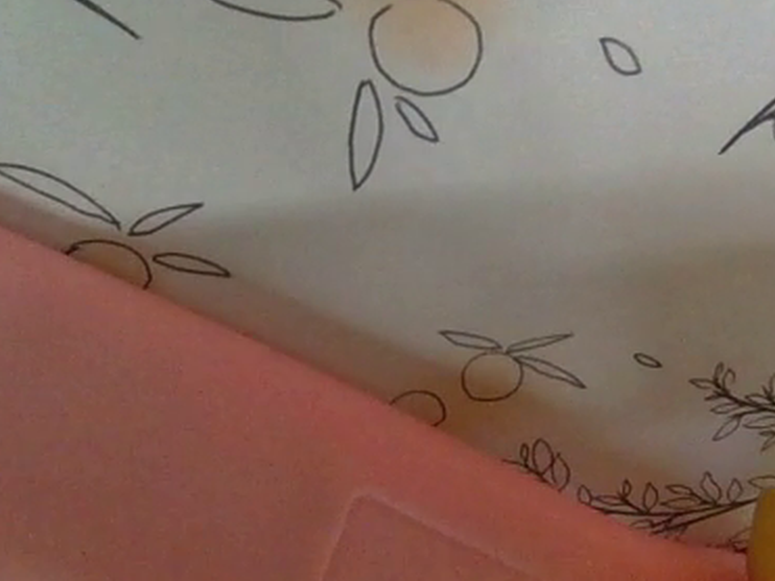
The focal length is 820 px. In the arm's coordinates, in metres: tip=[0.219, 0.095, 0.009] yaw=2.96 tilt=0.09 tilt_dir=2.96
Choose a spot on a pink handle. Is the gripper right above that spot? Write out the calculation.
Pink handle: pixel (11, 414)
Where the gripper would land: (453, 531)
Gap right in the image ≈ -0.038 m
Gap up in the image ≈ 0.029 m
Image right, in the arm's axes = (cos(yaw), sin(yaw)) = (cos(2.96), sin(2.96)) = (-0.984, 0.181)
Image up, in the arm's axes = (-sin(yaw), cos(yaw)) = (-0.181, -0.984)
Move = gap right × image right + gap up × image up = -0.038 × (-0.984, 0.181) + 0.029 × (-0.181, -0.984) = (0.032, -0.035) m
Goal = tip + move = (0.219, 0.095) + (0.032, -0.035) = (0.251, 0.060) m
Length of the move = √(0.032² + (-0.035)²) = 0.047 m
Lined up (within 0.02 m)? 0.047 ≥ 0.02, so no
